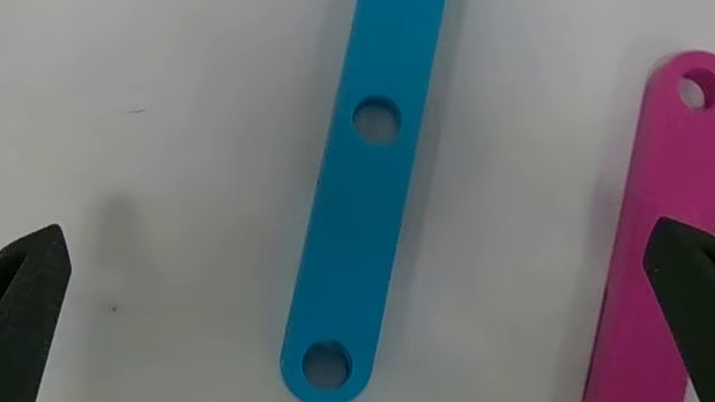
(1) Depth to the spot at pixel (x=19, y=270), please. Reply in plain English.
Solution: 107 mm, roughly.
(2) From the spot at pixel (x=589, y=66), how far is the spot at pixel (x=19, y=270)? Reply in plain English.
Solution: Roughly 123 mm in a straight line.
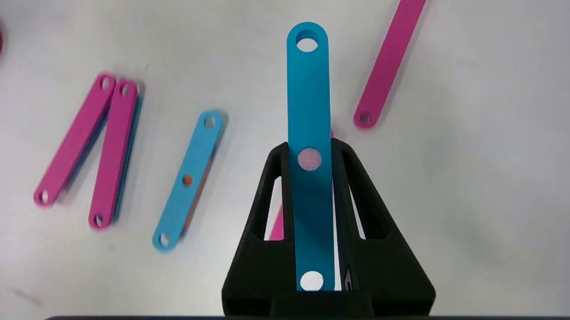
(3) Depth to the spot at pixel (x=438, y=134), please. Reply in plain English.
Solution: 219 mm, roughly.
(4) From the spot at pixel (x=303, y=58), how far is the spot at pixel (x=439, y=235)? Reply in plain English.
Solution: Roughly 169 mm in a straight line.
